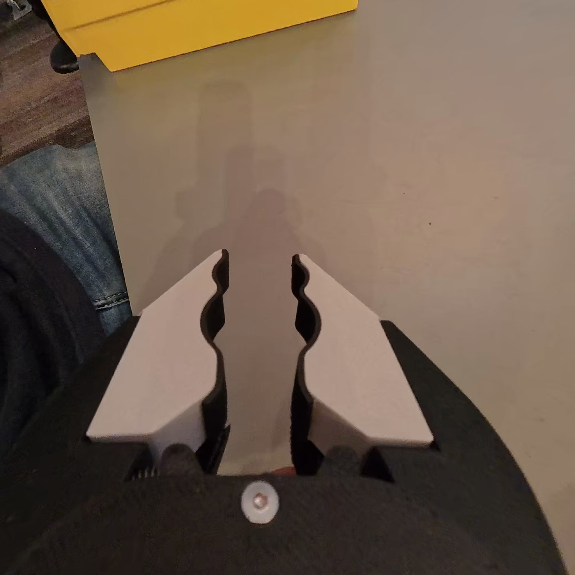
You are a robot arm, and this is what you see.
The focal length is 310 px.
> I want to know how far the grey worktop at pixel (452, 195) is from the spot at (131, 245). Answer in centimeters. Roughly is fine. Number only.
25
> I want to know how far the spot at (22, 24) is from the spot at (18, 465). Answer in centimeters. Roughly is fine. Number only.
265
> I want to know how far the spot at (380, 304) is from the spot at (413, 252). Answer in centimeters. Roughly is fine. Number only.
4
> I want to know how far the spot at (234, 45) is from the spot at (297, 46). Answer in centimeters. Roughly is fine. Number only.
7
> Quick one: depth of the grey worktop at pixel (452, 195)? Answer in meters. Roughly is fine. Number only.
0.24
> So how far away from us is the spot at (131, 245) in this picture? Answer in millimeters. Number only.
253
